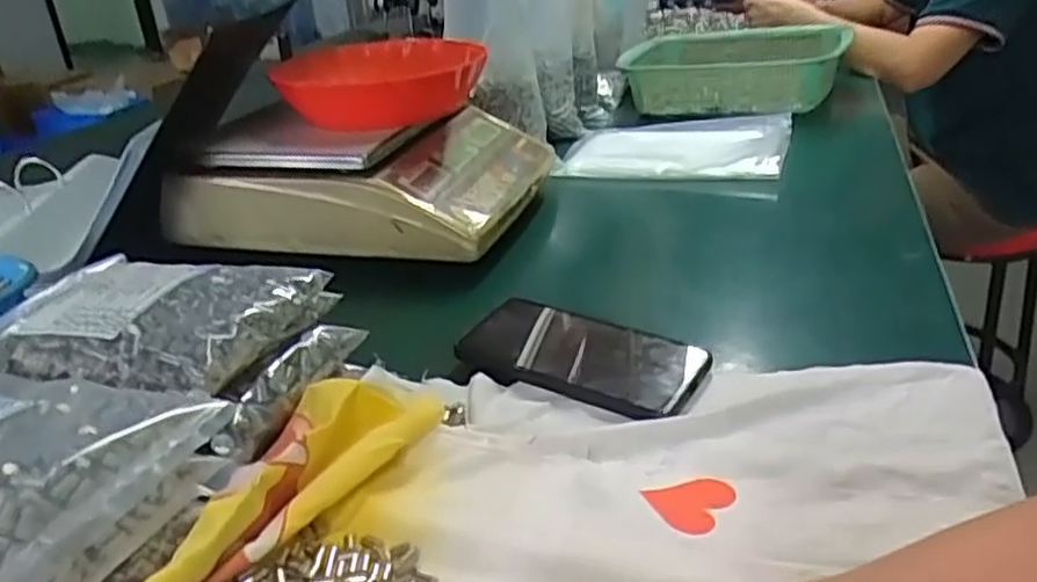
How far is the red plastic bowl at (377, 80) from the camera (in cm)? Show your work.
Edges: (271, 83), (486, 60)
Actual span parallel to the image plane ~ 22.0 cm
Span in pixels = sqrt((486 - 271)**2 + (83 - 60)**2) = 216 px
Focal length ~ 790 px
Depth = focal length * actual span / span in pixels = 790 * 22.0 / 216 = 80.5 cm
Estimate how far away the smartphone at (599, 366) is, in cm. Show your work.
Edges: (469, 330), (695, 391)
Actual span parallel to the image plane ~ 15.8 cm
Span in pixels = sqrt((695 - 469)**2 + (391 - 330)**2) = 234 px
Depth = focal length * actual span / span in pixels = 790 * 15.8 / 234 = 53.3 cm
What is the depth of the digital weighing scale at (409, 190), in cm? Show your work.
Edges: (162, 129), (553, 158)
Actual span parallel to the image plane ~ 39.2 cm
Span in pixels = sqrt((553 - 162)**2 + (158 - 129)**2) = 392 px
Depth = focal length * actual span / span in pixels = 790 * 39.2 / 392 = 79.0 cm
